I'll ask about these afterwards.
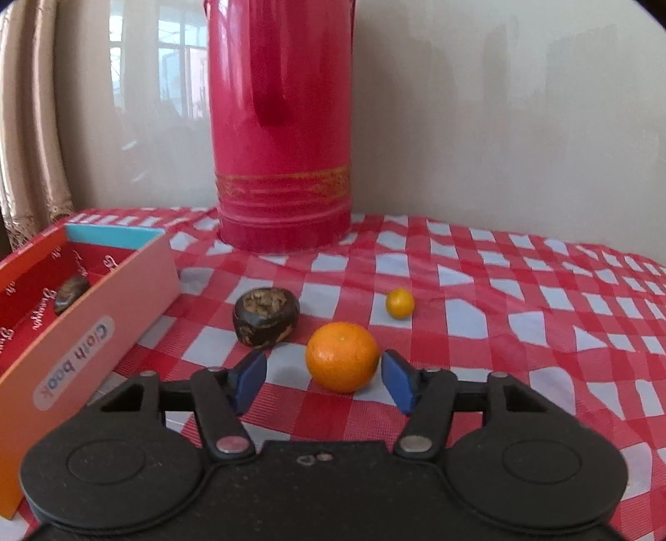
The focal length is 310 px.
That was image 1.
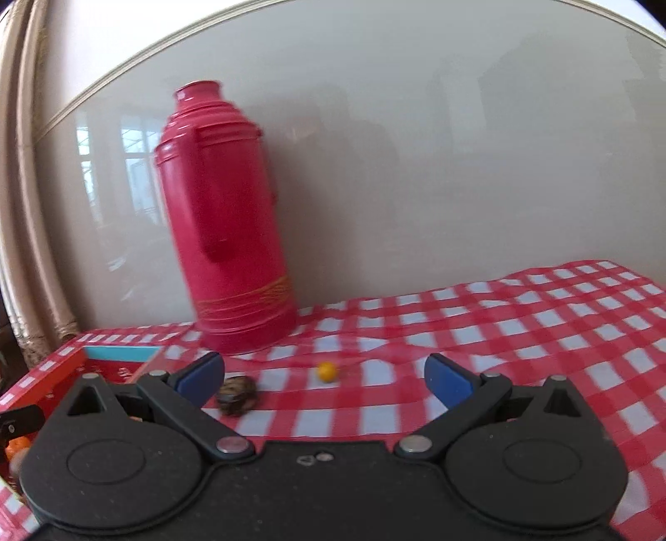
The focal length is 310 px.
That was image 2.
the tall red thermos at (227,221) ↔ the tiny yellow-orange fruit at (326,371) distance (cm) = 19.9
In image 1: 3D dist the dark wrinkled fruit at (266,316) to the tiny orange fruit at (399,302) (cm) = 9.0
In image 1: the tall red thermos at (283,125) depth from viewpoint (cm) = 23.3
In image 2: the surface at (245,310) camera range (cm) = 37.5
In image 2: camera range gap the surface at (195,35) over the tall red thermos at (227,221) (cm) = 5.5
